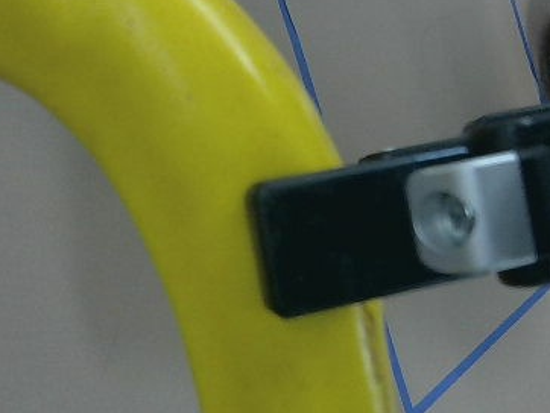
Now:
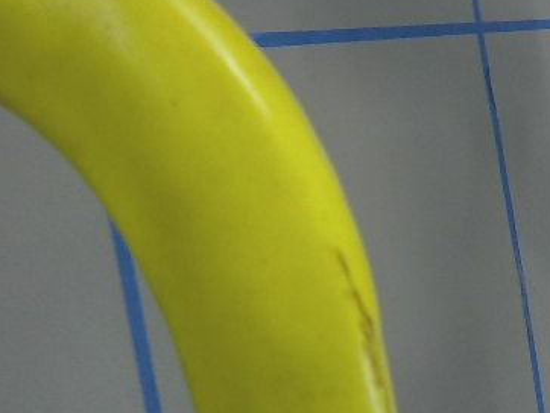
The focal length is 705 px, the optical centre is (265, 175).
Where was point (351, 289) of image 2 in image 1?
moved
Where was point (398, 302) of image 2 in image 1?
hidden
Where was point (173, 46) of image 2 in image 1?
moved
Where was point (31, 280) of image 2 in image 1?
out of view
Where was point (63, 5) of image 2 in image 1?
moved
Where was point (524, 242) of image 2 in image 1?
hidden
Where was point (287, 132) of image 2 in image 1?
moved
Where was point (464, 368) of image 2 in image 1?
hidden
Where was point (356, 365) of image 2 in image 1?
moved
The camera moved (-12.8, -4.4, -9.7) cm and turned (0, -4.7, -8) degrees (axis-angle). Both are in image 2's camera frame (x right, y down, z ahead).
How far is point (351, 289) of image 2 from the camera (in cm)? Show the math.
Match in image 1: it moved, so can't triangulate
Depth: about 11.0 cm
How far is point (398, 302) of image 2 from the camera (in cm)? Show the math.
Match in image 1: hidden, so can't triangulate
Depth: about 54.5 cm
